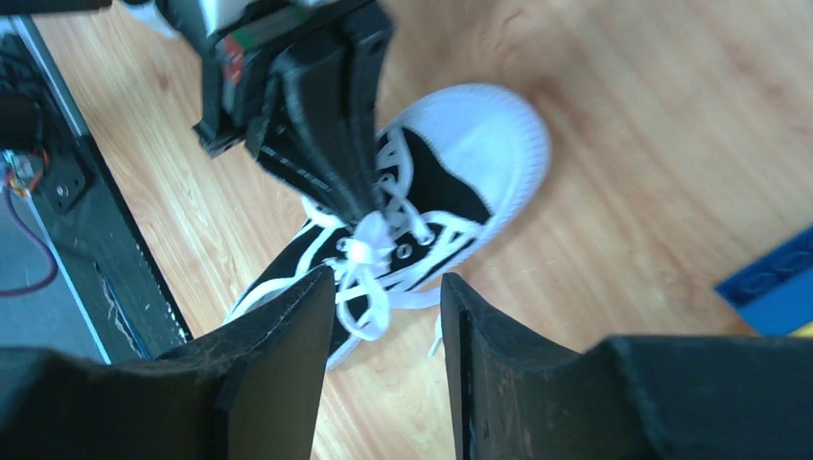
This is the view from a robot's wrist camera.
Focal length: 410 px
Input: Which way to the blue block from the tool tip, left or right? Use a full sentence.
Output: The side of the gripper that the blue block is on is the right.
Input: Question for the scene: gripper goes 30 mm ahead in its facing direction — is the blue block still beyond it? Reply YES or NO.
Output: NO
